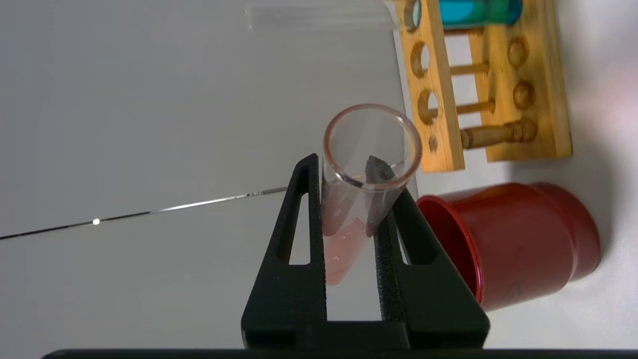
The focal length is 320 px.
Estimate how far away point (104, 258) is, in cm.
35.5
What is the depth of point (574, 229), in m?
0.19
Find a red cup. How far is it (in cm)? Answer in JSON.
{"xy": [515, 230], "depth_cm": 18.8}
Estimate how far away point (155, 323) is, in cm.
36.9
